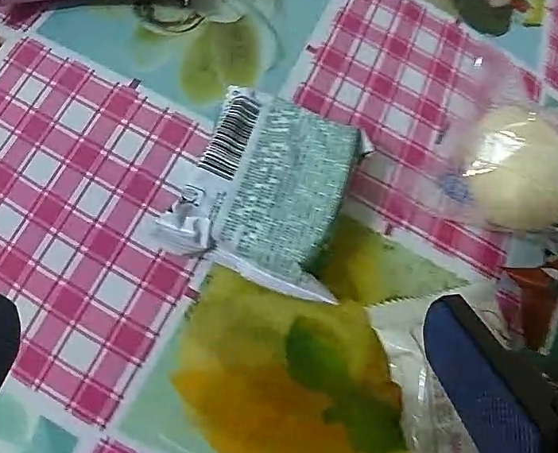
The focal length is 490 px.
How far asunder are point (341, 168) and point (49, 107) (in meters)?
0.12

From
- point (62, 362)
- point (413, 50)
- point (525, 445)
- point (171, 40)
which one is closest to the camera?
point (525, 445)

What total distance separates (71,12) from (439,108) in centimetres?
18.4

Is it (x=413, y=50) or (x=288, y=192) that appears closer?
(x=288, y=192)

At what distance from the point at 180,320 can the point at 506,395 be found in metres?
0.12

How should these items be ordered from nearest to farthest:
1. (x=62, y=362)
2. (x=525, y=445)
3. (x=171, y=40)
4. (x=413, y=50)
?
(x=525, y=445), (x=62, y=362), (x=171, y=40), (x=413, y=50)

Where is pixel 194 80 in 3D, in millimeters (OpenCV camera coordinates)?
(-36, -63, 202)

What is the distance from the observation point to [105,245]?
177 millimetres

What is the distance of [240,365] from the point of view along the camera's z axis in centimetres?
17.6

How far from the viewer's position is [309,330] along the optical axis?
0.607 ft

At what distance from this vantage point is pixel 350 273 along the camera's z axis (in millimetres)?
194

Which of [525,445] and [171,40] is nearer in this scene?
[525,445]

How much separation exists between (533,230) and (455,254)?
3.7 centimetres

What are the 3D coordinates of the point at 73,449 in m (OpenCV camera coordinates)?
(-0.071, 0.084, 0.154)

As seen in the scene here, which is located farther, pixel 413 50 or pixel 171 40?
pixel 413 50

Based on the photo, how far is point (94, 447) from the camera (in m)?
0.16

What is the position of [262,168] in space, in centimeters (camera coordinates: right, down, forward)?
(-0.6, -2.0, 16.8)

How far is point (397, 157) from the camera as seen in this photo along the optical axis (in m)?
0.21

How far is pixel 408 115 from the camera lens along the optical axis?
22.0 cm

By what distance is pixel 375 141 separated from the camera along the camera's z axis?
21.3 centimetres

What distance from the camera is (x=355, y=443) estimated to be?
0.18m

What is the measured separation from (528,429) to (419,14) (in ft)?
0.73

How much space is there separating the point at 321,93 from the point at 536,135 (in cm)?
9.7
